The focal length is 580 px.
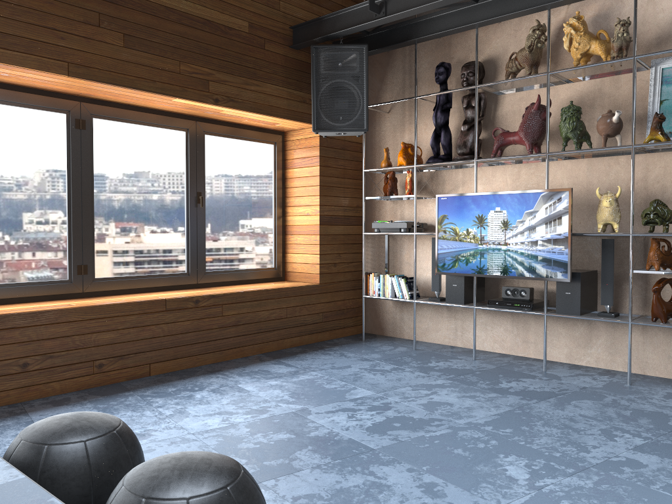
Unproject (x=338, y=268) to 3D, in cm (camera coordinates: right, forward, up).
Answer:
(2, 547, -17)

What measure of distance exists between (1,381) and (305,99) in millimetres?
3185

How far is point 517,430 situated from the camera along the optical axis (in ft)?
9.67

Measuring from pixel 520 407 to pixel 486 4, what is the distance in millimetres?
2926

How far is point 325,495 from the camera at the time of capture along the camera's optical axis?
222 centimetres

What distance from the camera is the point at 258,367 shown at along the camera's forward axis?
4.29m

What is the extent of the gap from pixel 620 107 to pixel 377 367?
2.56 metres

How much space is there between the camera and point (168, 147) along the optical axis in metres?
4.64

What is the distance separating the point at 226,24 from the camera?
4.45 m

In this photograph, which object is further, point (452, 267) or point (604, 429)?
point (452, 267)

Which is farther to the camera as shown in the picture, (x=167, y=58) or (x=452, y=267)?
(x=452, y=267)

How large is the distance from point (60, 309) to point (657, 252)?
12.4ft

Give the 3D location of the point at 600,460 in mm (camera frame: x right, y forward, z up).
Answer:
(1160, 2557, -921)

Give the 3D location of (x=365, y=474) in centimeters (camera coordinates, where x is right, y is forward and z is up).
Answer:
(12, 241, -92)

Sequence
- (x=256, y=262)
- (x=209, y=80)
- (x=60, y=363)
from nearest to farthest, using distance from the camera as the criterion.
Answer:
1. (x=60, y=363)
2. (x=209, y=80)
3. (x=256, y=262)

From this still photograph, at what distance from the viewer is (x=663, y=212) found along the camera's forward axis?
369cm

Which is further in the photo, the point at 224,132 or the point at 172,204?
the point at 224,132

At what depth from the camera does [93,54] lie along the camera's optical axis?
12.1ft

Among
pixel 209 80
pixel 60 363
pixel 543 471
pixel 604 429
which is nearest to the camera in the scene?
pixel 543 471

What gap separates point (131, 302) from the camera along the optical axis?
393cm

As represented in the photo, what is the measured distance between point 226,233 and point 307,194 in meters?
0.83

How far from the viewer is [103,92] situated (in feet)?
13.0

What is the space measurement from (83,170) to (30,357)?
1.38 m
